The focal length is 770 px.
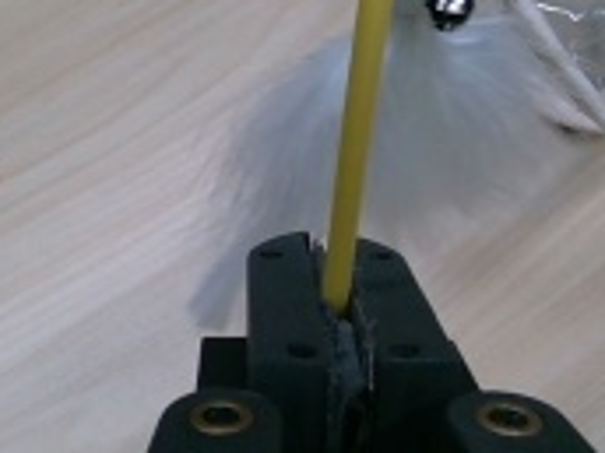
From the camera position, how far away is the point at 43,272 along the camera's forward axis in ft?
1.026

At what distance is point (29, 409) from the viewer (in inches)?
11.33

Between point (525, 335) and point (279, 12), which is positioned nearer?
point (525, 335)

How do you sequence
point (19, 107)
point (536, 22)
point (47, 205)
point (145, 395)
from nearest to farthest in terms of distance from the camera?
point (536, 22) < point (145, 395) < point (47, 205) < point (19, 107)

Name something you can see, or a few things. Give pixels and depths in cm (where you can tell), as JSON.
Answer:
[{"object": "feather", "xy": [423, 131], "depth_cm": 33.2}, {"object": "thin yellow wand", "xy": [367, 64]}]

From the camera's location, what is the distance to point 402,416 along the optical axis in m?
0.082

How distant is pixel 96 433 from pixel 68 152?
5.01 inches

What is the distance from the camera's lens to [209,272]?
0.311m

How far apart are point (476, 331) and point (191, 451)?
0.800 ft

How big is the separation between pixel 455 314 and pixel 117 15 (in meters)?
0.214

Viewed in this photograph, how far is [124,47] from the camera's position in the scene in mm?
362

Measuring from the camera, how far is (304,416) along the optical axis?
0.274 feet

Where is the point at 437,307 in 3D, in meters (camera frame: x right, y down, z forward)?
(0.052, 0.032, 0.303)

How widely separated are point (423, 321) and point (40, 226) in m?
0.263

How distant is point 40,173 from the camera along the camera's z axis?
333mm

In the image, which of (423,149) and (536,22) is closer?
(536,22)

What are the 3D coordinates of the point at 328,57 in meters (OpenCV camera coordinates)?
(0.011, -0.077, 0.354)

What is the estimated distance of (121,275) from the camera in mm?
311
